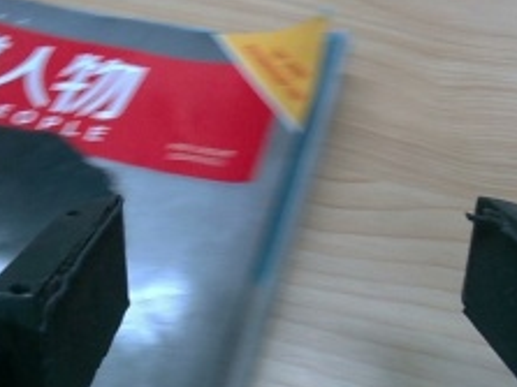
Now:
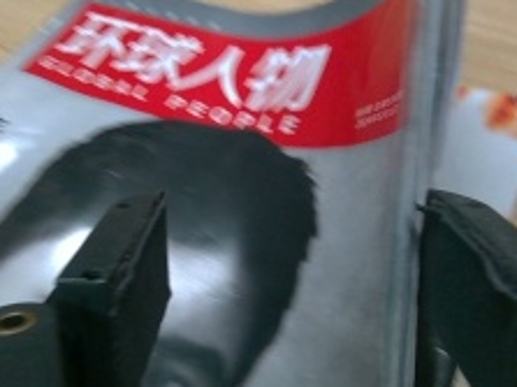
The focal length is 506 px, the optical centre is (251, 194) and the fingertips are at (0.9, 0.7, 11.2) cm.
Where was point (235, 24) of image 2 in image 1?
[45, 22]
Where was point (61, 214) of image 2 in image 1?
out of view
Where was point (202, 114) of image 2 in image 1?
[3, 115]
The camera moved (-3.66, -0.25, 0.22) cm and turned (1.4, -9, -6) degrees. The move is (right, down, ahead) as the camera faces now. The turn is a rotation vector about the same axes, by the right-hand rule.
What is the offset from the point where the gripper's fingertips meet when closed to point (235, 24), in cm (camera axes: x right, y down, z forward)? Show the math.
In image 1: (45, 22)
Lens distortion: small
Without the rotation = (45, 22) rotated by (-1.4, 9, 6) degrees = (151, 28)
Shift in x = 151 - 235 = -84 px
Pixels from centre = 151 - 251 = -100 px
Depth = (focal length · move right - pixels from centre · move ahead) / shift = (506 · (-3.66) - (-100) · 0.22) / (-84) = (-1851.96 - (-22)) / (-84) = -1829.96 / (-84) = 21.8 cm
Right of the camera = (x - centre x) · depth / focal length = (235 - 251) · 21.8 / 506 = -0.7 cm
Down from the camera = (y - centre y) · depth / focal length = (24 - 194) · 21.8 / 506 = -7.3 cm
From the fingertips = (right, down, depth) - fingertips = (-0.7, -7.3, 21.8) - (0.9, 0.7, 11.2) = (-1.6, -8.0, 10.6) cm
Is that point where the fingertips would close? no
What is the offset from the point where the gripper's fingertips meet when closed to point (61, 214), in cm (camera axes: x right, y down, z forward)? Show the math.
In image 1: out of view, so can't triangulate
Depth ≈ 16.4 cm
Right of the camera = (x - centre x) · depth / focal length = (61 - 251) · 16.4 / 506 = -6.2 cm
Down from the camera = (y - centre y) · depth / focal length = (214 - 194) · 16.4 / 506 = 0.6 cm
From the fingertips = (right, down, depth) - fingertips = (-6.2, 0.6, 16.4) - (0.9, 0.7, 11.2) = (-7.1, -0.1, 5.2) cm
Is that point where the fingertips would close? no
